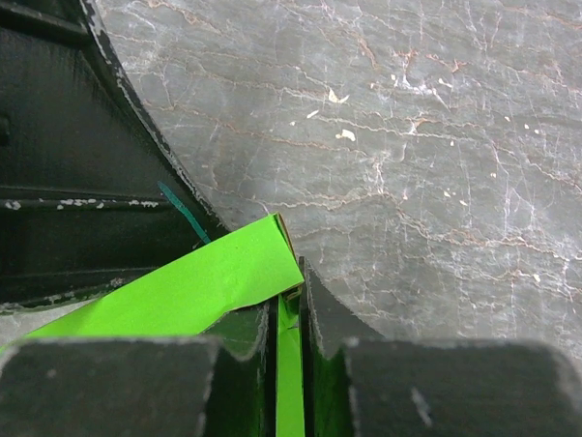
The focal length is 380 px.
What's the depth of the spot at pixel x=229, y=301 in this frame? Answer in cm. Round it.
~10cm.

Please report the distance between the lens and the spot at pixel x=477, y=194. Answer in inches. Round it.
~8in.

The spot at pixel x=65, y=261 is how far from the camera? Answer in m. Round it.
~0.10m.

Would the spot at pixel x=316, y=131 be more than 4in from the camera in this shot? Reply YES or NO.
YES.

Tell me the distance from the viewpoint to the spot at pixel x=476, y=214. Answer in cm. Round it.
~21cm.

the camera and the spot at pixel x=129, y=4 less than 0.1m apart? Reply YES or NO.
NO.

